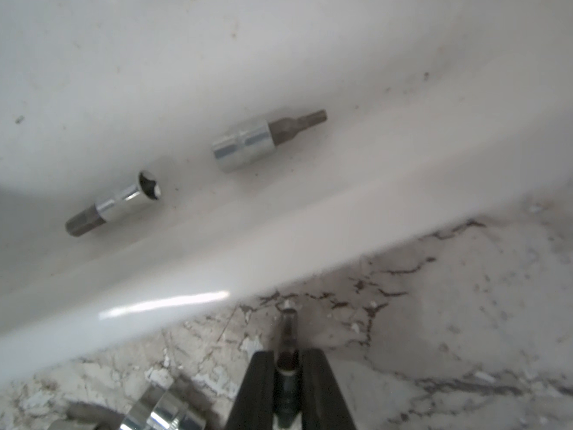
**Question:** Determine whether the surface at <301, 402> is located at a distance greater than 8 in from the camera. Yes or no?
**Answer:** No.

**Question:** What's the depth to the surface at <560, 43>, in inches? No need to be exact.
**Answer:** 3 in.

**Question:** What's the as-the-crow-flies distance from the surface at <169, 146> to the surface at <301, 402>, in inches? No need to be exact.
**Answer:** 3 in.

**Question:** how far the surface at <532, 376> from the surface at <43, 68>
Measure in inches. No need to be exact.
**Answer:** 7 in.

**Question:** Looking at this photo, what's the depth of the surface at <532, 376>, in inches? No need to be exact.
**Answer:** 4 in.

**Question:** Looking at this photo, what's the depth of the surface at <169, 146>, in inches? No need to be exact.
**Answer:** 4 in.

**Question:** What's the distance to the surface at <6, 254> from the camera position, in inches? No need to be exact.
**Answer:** 4 in.

